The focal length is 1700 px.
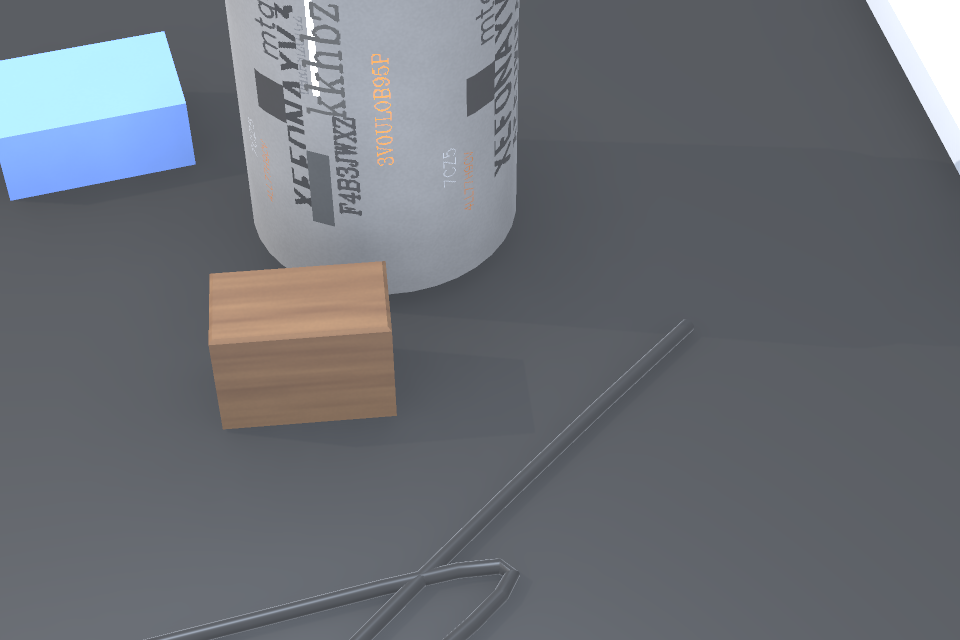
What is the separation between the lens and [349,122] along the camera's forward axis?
0.389m

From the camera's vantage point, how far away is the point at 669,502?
38.9 cm

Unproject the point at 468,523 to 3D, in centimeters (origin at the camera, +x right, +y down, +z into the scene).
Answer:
(-0.3, 4.6, 38.0)

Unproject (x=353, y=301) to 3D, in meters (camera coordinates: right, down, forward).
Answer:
(-0.029, -0.004, 0.391)

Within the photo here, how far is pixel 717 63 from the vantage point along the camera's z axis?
1.653 ft

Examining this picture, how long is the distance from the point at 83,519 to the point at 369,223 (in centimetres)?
9.6

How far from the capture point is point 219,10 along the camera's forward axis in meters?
0.523

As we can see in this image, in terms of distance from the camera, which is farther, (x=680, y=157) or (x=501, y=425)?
(x=680, y=157)

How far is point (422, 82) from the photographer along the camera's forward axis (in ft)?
1.256

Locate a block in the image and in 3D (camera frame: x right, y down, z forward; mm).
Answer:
(302, 344), at (-40, 6, 385)

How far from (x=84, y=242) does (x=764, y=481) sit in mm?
189

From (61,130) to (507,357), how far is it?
0.444 feet

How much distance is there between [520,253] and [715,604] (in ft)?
0.387

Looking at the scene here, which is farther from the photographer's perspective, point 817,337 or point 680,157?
point 680,157

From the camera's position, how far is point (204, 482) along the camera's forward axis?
39.3 cm

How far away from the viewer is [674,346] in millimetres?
421

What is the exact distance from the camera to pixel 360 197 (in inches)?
15.93

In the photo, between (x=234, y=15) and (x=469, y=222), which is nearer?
(x=234, y=15)
